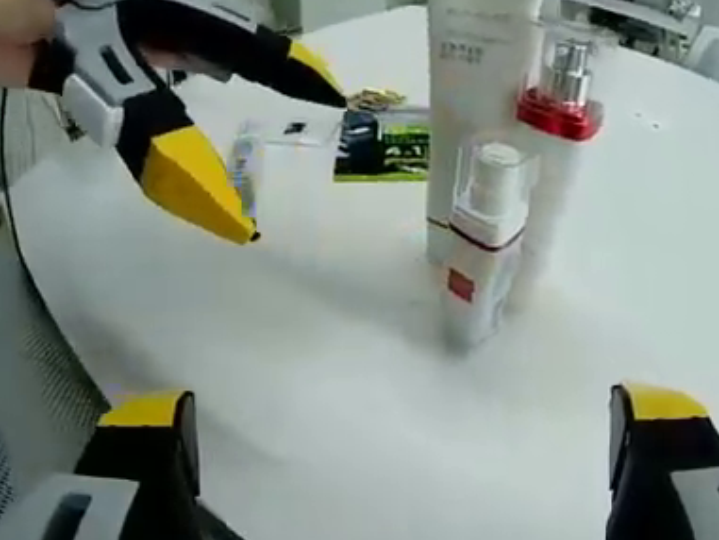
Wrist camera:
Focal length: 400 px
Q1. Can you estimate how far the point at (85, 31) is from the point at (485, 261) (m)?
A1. approx. 0.200 m

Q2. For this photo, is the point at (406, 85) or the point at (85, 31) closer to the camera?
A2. the point at (85, 31)

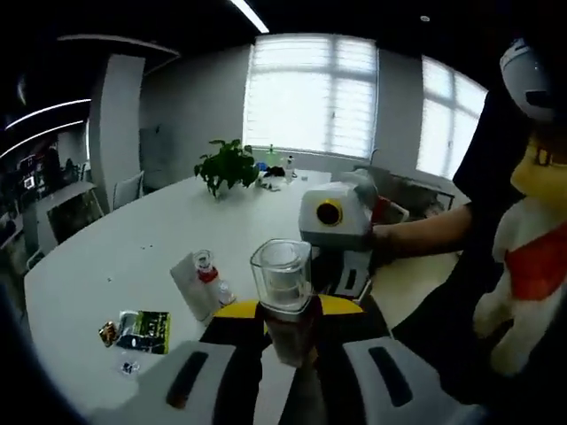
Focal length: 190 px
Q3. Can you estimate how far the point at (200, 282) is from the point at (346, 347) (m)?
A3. approx. 0.336 m

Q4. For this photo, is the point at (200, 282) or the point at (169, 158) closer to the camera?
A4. the point at (200, 282)

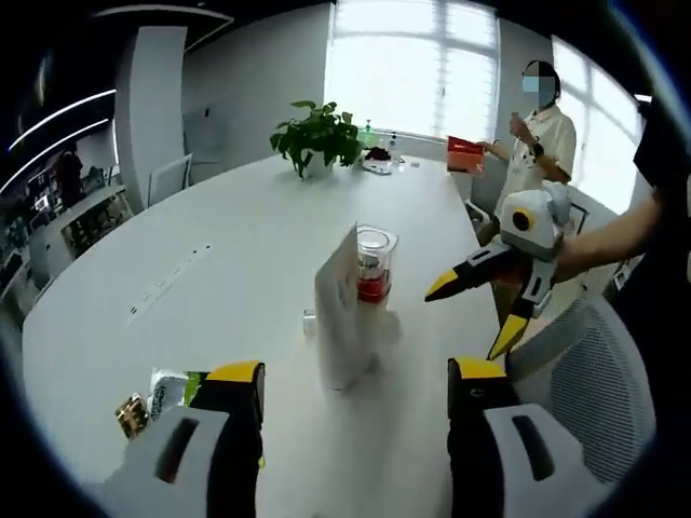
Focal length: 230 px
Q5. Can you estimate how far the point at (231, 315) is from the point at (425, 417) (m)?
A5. approx. 0.297 m

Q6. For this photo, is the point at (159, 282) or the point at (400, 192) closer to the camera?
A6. the point at (159, 282)

